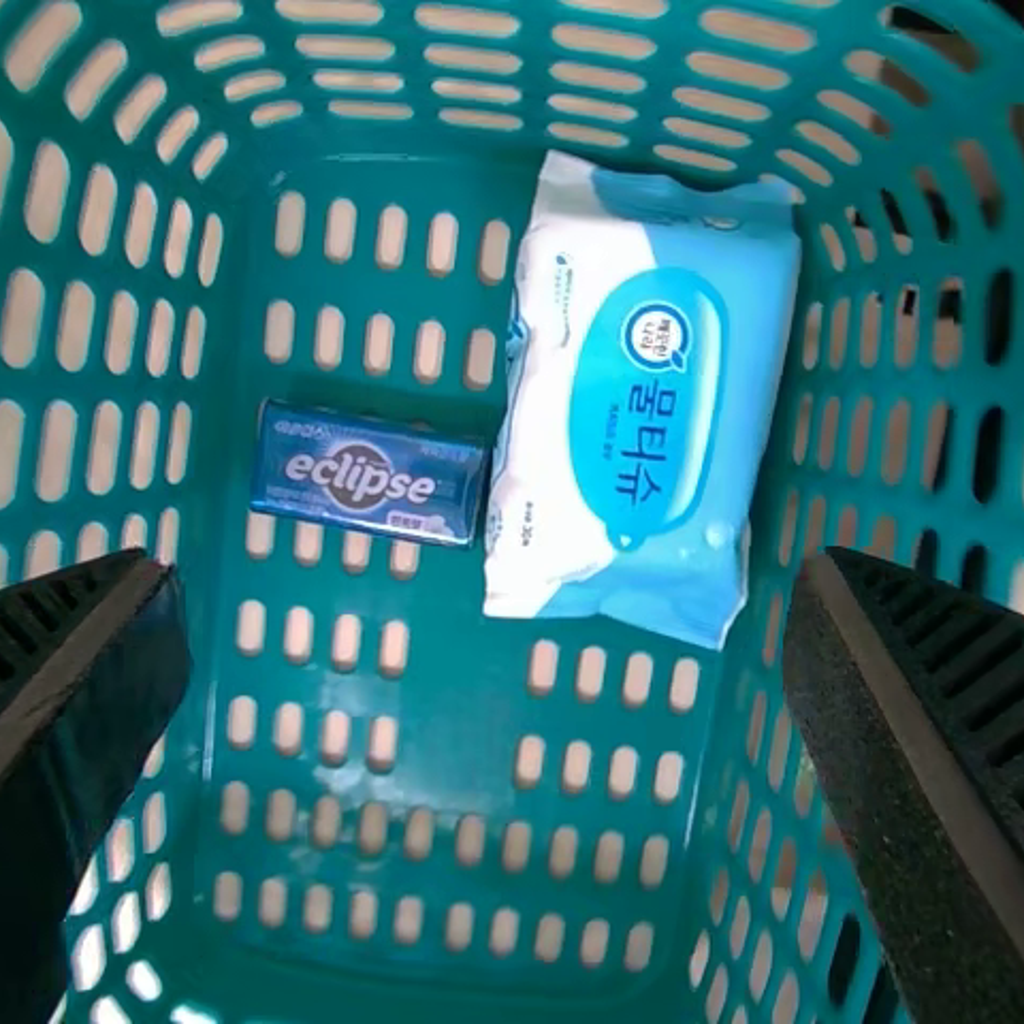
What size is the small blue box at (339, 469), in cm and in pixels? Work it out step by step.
Physical size ≈ 7.6 cm
Endpoints: (257, 454), (479, 496)
Apparent size = sqrt((479 - 257)^2 + (496 - 454)^2) = 226 px
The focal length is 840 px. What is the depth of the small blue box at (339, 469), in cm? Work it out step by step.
Depth = focal length * physical size / apparent size = 840 * 7.6 / 226 = 28.2 cm
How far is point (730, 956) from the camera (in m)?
0.279
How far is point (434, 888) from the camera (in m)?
0.325
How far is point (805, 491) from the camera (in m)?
0.262
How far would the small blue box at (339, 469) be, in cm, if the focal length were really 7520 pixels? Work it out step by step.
Depth = focal length * physical size / apparent size = 7520 * 7.6 / 226 = 252.9 cm
